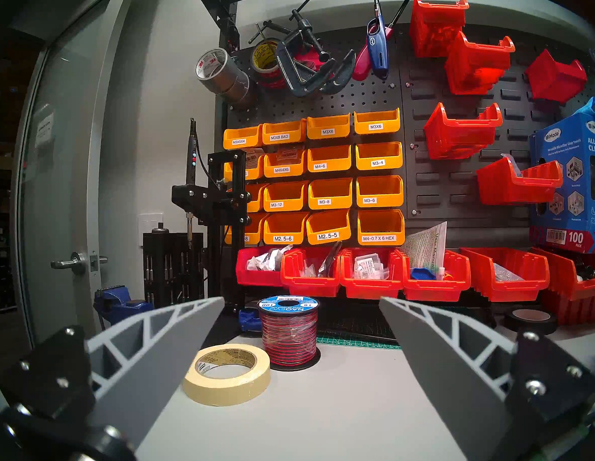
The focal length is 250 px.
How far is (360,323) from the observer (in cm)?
49.5

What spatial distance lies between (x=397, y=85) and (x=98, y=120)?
1.016 m

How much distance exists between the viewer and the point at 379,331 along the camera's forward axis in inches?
17.77

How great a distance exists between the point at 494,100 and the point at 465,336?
0.665 m

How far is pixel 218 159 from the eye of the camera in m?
0.525

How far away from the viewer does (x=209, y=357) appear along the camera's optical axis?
330 millimetres

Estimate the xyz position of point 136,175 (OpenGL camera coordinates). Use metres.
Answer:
(-0.627, 0.216, -0.900)

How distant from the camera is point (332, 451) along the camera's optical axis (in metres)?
0.190

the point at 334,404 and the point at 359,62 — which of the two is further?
the point at 359,62

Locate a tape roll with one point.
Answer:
(226, 373)

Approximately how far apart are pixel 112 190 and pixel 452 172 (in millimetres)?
1189

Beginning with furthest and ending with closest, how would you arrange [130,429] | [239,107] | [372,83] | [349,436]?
[239,107] > [372,83] > [349,436] > [130,429]

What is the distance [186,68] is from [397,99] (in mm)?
778

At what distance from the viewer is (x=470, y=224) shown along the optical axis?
0.504 metres

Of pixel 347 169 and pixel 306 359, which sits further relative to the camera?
pixel 347 169

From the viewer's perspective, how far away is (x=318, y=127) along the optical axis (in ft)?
1.690

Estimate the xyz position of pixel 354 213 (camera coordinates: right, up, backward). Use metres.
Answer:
(0.120, 0.035, -0.512)

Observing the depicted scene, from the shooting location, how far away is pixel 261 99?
0.636m
